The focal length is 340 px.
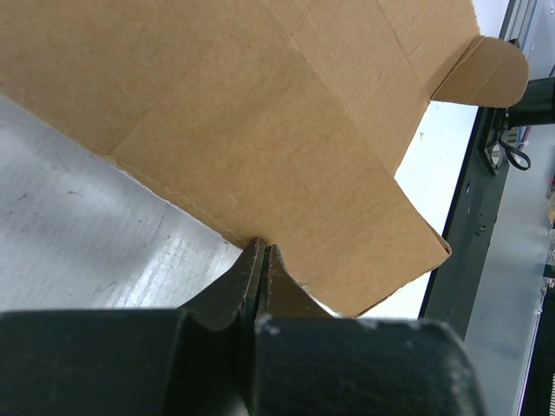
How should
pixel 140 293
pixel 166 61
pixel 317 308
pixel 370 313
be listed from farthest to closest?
pixel 370 313 > pixel 140 293 > pixel 166 61 > pixel 317 308

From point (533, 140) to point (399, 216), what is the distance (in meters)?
0.620

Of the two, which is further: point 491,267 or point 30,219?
point 491,267

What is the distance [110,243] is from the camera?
6.39 inches

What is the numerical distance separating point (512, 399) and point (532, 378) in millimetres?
120

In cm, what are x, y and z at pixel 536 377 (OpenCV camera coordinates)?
(57.3, 36.4, 74.2)

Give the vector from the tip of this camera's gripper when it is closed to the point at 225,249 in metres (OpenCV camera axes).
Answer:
(-0.025, 0.005, 0.055)

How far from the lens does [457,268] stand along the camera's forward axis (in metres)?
0.431

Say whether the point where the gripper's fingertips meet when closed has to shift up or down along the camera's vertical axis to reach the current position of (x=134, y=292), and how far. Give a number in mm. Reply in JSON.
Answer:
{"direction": "down", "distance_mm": 24}

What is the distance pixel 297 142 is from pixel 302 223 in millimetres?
39

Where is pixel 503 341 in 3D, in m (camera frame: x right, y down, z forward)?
(0.401, 0.229, 0.594)

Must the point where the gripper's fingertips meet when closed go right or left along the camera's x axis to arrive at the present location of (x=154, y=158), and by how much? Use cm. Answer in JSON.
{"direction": "left", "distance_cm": 4.0}

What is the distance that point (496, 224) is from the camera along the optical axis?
516 millimetres

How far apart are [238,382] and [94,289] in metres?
0.125

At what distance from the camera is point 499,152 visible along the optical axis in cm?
47.1

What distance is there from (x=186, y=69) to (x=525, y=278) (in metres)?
0.770

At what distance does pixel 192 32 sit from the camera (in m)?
0.113

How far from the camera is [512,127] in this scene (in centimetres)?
48.9

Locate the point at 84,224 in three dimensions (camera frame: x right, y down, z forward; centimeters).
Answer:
(-8.7, 0.6, 15.4)

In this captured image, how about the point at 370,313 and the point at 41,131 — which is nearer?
the point at 41,131

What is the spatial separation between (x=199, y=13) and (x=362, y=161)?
3.43 inches

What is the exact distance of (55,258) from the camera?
0.485ft

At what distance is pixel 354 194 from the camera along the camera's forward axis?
15.9cm

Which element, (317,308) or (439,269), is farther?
(439,269)

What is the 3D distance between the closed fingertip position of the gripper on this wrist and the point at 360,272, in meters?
0.062

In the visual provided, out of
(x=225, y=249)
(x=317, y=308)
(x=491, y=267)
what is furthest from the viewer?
(x=491, y=267)

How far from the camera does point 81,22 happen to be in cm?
10.5
